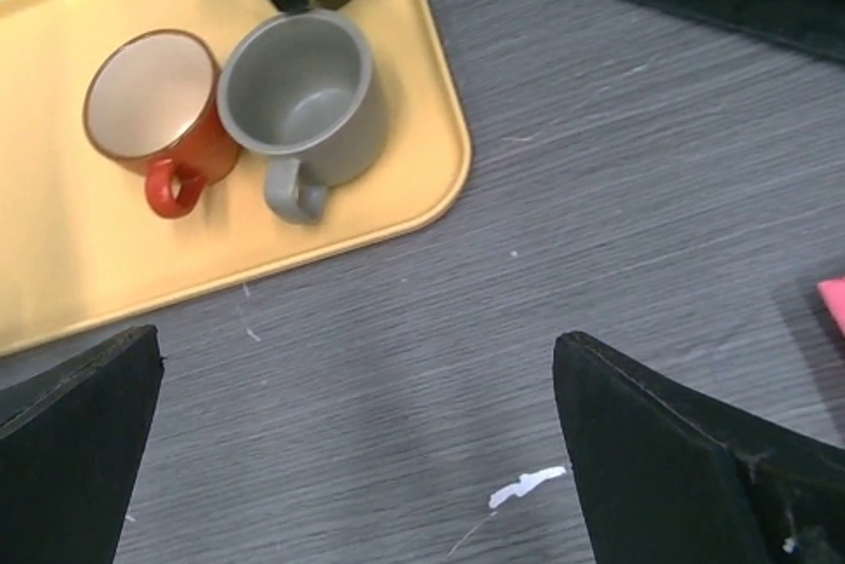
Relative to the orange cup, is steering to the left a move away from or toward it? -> toward
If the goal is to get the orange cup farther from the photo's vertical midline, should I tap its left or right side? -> right
